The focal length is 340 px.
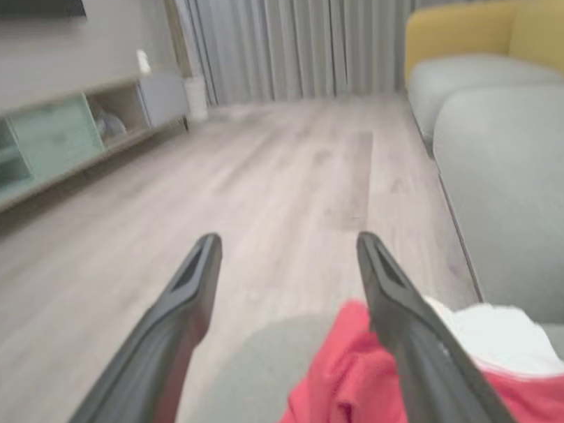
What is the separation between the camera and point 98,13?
228.8 centimetres

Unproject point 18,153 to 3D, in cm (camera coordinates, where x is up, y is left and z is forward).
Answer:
(25.5, 116.5, 149.8)

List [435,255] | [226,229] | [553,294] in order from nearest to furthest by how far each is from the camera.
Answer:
[553,294] < [435,255] < [226,229]

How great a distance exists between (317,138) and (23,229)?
1.635m

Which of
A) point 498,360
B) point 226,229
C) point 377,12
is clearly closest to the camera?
point 498,360

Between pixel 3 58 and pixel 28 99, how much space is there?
21.8 centimetres

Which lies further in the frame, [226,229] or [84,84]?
[84,84]

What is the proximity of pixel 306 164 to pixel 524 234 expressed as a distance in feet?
4.394

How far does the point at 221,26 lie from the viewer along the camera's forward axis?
10.990 ft

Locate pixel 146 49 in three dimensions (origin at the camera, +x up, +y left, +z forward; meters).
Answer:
(1.306, 1.085, 2.751)

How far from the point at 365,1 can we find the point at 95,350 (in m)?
3.277

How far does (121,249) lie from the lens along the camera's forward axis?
127.0 centimetres

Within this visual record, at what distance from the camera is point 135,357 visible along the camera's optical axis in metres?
0.063

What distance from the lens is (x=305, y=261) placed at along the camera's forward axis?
105.9 cm

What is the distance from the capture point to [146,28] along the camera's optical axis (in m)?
2.738

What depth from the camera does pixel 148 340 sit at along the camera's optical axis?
6.6 centimetres

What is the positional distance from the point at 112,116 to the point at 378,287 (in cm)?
252.4

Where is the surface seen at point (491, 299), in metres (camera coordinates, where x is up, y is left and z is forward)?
(-0.150, -0.358, 0.570)

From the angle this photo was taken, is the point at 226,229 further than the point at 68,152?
No

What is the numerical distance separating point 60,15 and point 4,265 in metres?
1.498

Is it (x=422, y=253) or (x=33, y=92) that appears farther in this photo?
(x=33, y=92)

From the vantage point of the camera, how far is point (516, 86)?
45.59 inches

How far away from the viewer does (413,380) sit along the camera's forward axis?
2.68 inches
